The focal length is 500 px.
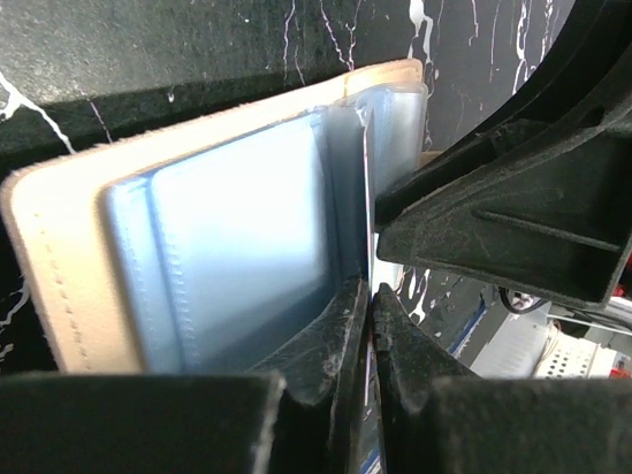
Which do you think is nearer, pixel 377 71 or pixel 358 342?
pixel 358 342

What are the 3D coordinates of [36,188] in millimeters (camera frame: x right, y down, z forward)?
(-45, -8, 87)

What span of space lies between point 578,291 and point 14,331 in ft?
0.51

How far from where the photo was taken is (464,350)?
39.2cm

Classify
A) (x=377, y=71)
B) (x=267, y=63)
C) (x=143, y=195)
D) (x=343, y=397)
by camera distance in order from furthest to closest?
(x=377, y=71), (x=267, y=63), (x=143, y=195), (x=343, y=397)

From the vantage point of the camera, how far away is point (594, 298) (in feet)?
0.51

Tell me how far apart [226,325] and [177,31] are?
66 mm

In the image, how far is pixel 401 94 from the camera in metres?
0.17

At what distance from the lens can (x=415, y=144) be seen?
0.19 metres

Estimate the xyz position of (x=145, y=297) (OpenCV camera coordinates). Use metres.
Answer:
(-0.033, 0.012, 0.102)

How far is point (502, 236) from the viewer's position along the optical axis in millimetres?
161

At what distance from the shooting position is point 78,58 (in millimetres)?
97

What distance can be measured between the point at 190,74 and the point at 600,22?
146 millimetres

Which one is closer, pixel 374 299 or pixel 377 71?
pixel 374 299

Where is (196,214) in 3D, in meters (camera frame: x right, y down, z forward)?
(-0.025, -0.005, 0.109)

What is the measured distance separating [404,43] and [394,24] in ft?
0.04

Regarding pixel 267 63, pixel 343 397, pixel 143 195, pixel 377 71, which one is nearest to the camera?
pixel 343 397

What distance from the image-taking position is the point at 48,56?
9.3cm

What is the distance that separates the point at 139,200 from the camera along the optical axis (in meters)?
0.10

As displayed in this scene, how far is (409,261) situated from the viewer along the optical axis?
0.17 meters

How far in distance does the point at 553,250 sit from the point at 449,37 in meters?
0.11

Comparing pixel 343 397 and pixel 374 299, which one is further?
pixel 374 299

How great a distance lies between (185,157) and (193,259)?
0.02m
